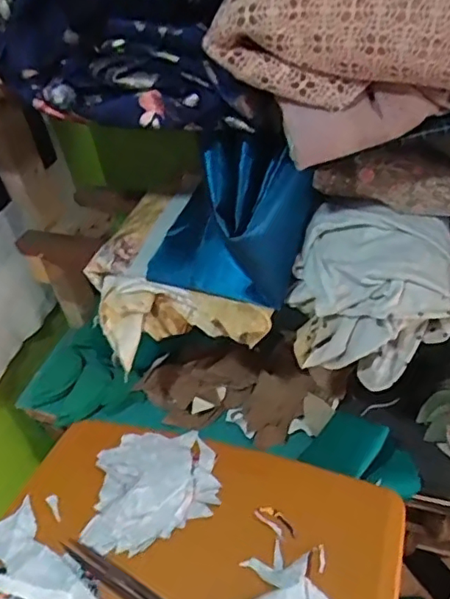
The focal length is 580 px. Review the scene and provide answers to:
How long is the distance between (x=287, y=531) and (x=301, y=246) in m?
0.340

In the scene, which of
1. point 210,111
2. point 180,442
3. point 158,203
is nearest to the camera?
point 210,111

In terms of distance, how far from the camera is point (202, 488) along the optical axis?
70.7 centimetres

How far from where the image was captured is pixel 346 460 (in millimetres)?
790

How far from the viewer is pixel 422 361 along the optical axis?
852 millimetres

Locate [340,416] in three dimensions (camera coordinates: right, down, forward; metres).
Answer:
(0.170, 0.172, 0.827)

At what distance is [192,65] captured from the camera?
0.601 metres

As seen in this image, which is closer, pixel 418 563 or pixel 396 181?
pixel 396 181

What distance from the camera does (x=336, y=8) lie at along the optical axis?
0.486 meters

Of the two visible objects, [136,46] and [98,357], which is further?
[98,357]

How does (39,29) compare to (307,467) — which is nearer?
(39,29)

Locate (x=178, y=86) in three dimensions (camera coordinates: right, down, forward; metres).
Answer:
(-0.047, -0.220, 0.627)

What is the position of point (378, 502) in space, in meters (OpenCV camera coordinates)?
(0.187, 0.248, 0.679)

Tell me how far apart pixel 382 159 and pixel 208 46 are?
0.241 metres

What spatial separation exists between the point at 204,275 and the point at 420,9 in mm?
365

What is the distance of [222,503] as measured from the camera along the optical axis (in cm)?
69.8

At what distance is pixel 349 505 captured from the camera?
2.268 feet

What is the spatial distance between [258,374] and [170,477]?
0.297 meters

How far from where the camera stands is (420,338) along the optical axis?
667 mm

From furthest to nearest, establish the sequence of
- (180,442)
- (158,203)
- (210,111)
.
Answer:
(158,203) > (180,442) > (210,111)

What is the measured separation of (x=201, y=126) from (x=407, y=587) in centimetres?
110.3

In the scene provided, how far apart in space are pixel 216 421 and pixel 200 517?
0.248 meters

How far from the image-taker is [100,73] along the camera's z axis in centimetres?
60.8
